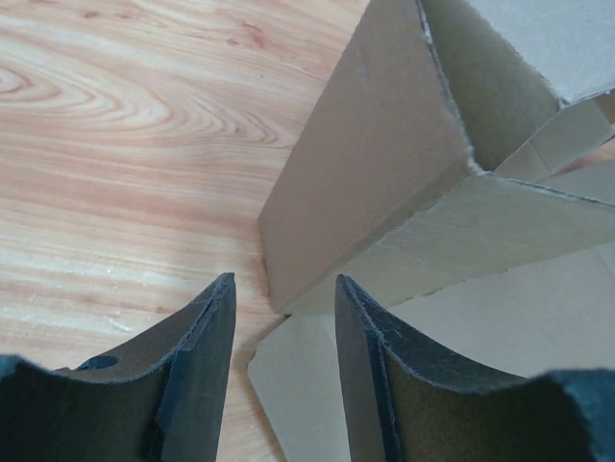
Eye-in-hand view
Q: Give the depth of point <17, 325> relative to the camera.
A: 0.201 m
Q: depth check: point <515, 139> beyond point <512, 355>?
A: Nope
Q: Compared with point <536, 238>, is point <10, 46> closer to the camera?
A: Nope
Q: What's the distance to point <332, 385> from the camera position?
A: 0.245 m
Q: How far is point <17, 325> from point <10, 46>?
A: 0.172 m
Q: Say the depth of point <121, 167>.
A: 0.245 m
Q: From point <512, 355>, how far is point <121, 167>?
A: 0.288 m
